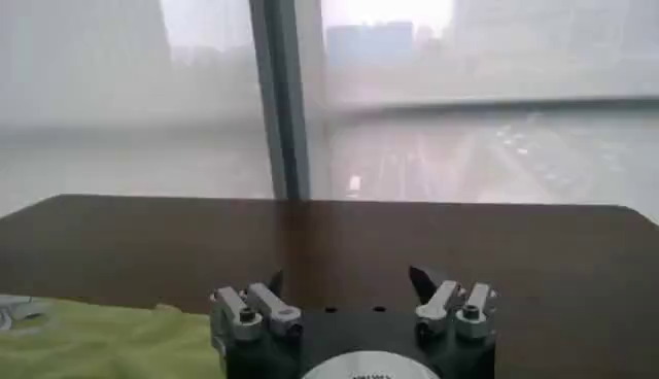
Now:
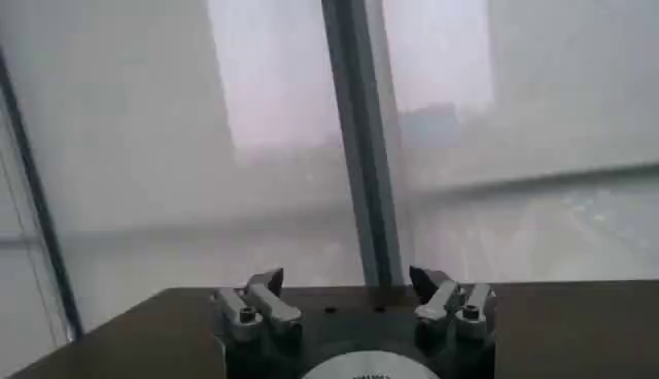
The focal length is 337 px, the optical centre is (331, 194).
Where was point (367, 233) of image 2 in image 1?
[276, 147]
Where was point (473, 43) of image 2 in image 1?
out of view
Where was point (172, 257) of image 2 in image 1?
[66, 162]
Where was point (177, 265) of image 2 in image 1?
[73, 170]
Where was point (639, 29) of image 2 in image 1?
out of view
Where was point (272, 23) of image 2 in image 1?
out of view
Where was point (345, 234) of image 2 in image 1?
[254, 147]
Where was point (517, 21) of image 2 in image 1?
out of view
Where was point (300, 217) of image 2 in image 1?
[207, 127]
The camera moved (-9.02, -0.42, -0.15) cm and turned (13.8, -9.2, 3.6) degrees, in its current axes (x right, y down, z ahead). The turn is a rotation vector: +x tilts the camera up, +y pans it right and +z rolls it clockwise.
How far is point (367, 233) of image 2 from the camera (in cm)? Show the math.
In image 1: (276, 147)
Lens distortion: small
Without the rotation = (276, 147) rotated by (-13.8, 9.2, -3.6) degrees = (331, 231)
Disparity in x = 331 - 367 = -36 px
Pixels from centre = 331 - 331 = 0 px
Depth = (focal length × move right - pixels from centre × move ahead) / disparity = (337 × (-9.02) - 0 × (-0.15)) / (-36) = (-3039.74 - 0) / (-36) = -3039.74 / (-36) = 84.4 cm
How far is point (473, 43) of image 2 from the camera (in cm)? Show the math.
In image 1: out of view, so can't triangulate
Estimated depth ≈ 71.5 cm
